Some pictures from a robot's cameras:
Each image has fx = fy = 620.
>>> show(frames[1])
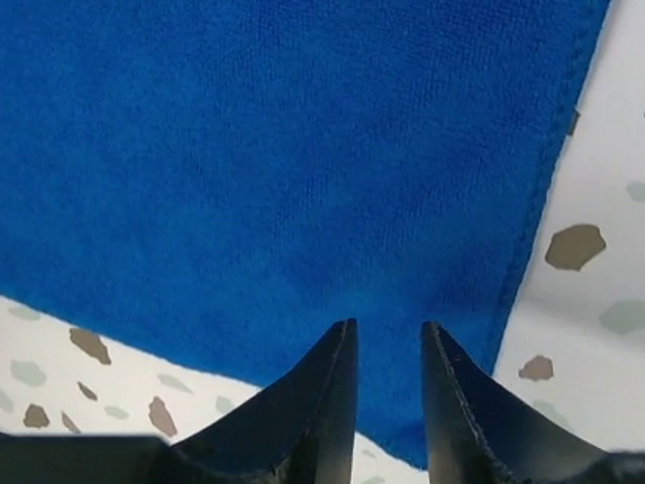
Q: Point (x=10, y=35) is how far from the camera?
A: Point (x=10, y=35) has a depth from the camera of 188 mm.
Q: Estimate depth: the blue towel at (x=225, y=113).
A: Looking through the camera, the blue towel at (x=225, y=113) is about 171 mm away.
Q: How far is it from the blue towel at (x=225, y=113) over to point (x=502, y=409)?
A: A string stretched from the blue towel at (x=225, y=113) to point (x=502, y=409) would measure 115 mm.
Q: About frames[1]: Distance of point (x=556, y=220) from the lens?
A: Point (x=556, y=220) is at a depth of 153 mm.
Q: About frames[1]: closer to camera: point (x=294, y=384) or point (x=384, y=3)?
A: Of point (x=294, y=384) and point (x=384, y=3), the camera is closer to point (x=294, y=384).
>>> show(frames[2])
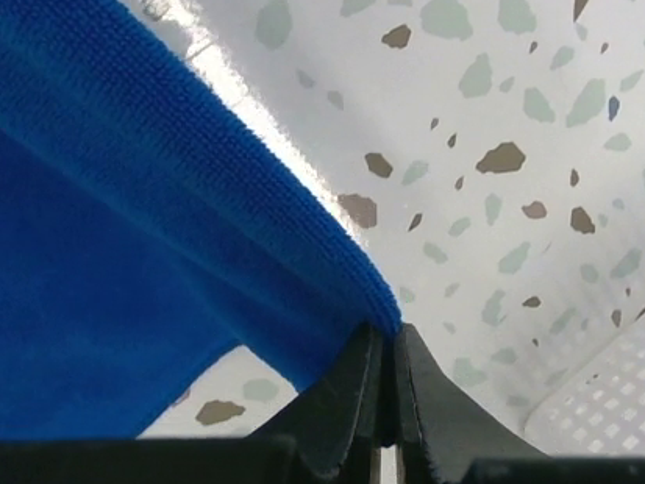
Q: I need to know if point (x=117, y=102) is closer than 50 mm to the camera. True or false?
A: False
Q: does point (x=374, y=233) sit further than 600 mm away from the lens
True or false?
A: False
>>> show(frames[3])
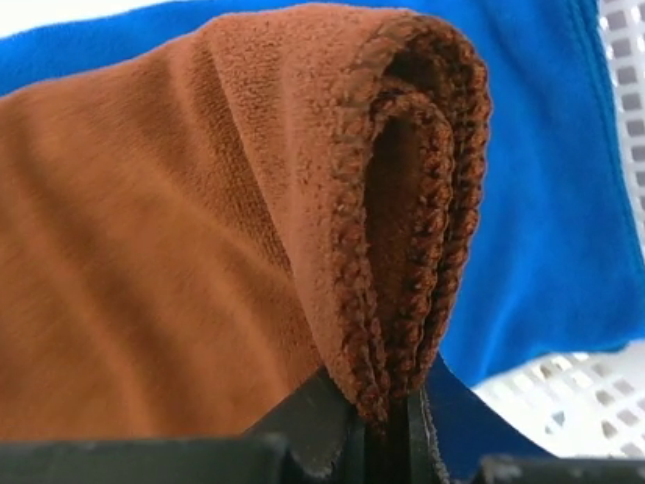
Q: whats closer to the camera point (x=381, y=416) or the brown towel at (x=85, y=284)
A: Looking at point (x=381, y=416) and the brown towel at (x=85, y=284), what sits nearer the lens is point (x=381, y=416).
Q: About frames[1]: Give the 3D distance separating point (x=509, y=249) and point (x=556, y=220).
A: The estimated distance from point (x=556, y=220) to point (x=509, y=249) is 14 mm.
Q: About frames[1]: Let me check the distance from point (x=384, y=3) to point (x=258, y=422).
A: In the real scene, point (x=384, y=3) and point (x=258, y=422) are separated by 100 mm, point to point.
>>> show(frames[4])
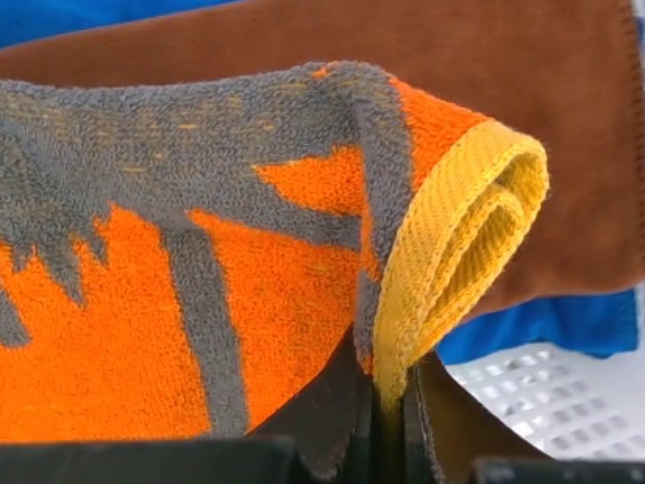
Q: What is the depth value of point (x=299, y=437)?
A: Point (x=299, y=437) is at a depth of 79 mm.
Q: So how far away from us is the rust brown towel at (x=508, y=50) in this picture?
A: The rust brown towel at (x=508, y=50) sits 240 mm from the camera.
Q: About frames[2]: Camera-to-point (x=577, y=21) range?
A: The distance from the camera to point (x=577, y=21) is 267 mm.
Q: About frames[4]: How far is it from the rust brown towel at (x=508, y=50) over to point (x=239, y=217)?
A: The rust brown towel at (x=508, y=50) and point (x=239, y=217) are 146 mm apart.
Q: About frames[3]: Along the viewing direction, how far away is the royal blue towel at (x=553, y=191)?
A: The camera sees the royal blue towel at (x=553, y=191) at a depth of 243 mm.
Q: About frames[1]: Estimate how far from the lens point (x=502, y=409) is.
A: Point (x=502, y=409) lies at roughly 88 mm from the camera.
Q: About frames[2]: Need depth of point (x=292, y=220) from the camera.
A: Measured from the camera, point (x=292, y=220) is 137 mm away.
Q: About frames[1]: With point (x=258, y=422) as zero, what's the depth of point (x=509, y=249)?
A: Relative to the camera, point (x=509, y=249) is deeper than point (x=258, y=422) by 73 mm.
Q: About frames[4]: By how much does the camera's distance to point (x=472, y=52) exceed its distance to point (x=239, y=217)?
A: Seen from the camera, point (x=472, y=52) lies further off than point (x=239, y=217) by about 87 mm.
